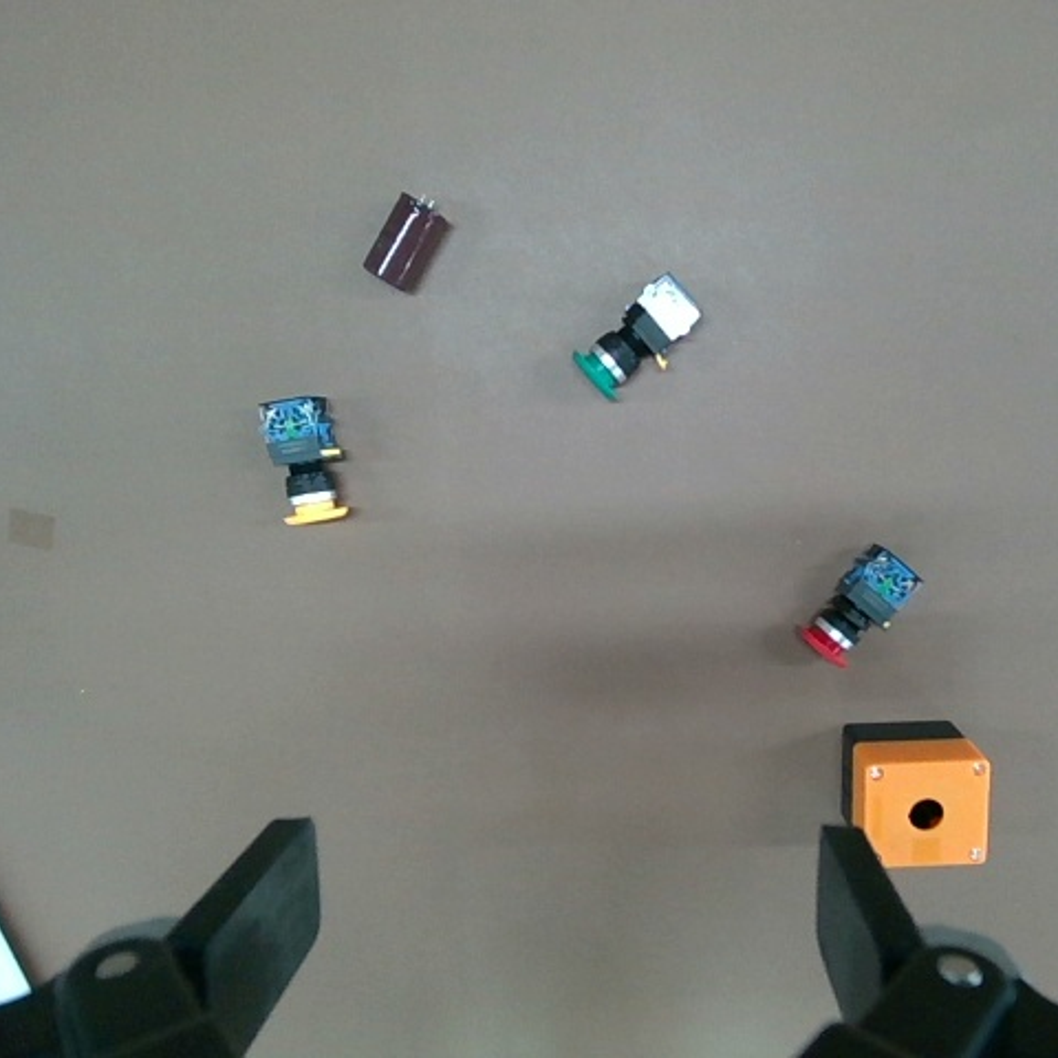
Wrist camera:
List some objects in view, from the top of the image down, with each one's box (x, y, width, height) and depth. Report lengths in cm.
1. dark brown cylindrical capacitor: [364, 192, 86, 101], 50.3 cm
2. orange square box: [842, 721, 150, 147], 52.5 cm

